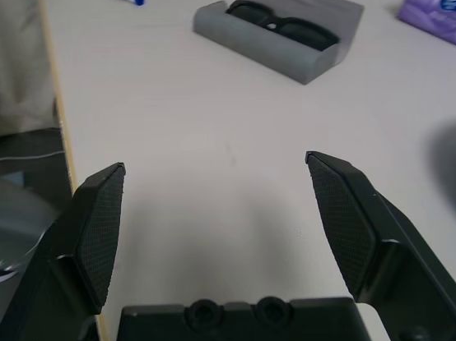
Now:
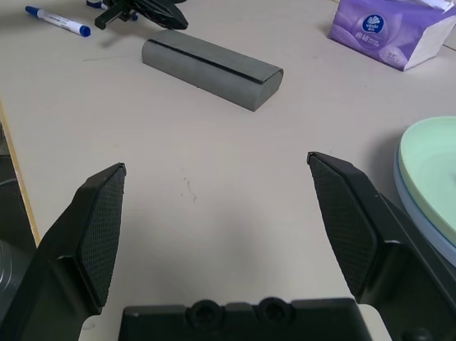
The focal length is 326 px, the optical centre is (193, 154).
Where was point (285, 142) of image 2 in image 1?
[336, 118]
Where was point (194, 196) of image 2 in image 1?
[233, 161]
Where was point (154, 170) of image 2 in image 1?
[194, 132]
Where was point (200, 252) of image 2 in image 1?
[233, 214]
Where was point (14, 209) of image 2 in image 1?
[60, 178]
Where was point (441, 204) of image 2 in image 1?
out of view
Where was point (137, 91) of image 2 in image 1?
[184, 58]
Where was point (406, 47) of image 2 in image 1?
out of view
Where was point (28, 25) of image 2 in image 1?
out of view
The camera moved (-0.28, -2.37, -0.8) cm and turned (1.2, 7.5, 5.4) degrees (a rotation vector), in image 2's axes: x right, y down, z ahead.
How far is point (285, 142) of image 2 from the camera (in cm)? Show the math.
Same point in image 1: (336, 118)
Lens distortion: small
Without the rotation = (336, 118) rotated by (-1.2, -7.5, -5.4) degrees = (284, 116)
Parallax in y = 116 - 142 = -26 px
Pixels from centre = 116 - 154 = -38 px
Depth = (focal length * move down - pixels from centre * move ahead) / parallax = (326 * (-2.37) - (-38) * (-0.8)) / (-26) = (-772.62 - 30.4) / (-26) = -803.02 / (-26) = 30.9 cm
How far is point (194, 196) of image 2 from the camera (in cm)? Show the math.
Same point in image 1: (233, 161)
Lens distortion: small
Without the rotation = (233, 161) rotated by (-1.2, -7.5, -5.4) degrees = (191, 166)
Parallax in y = 166 - 196 = -30 px
Pixels from centre = 166 - 154 = 12 px
Depth = (focal length * move down - pixels from centre * move ahead) / parallax = (326 * (-2.37) - 12 * (-0.8)) / (-30) = (-772.62 - (-9.6)) / (-30) = -763.02 / (-30) = 25.4 cm
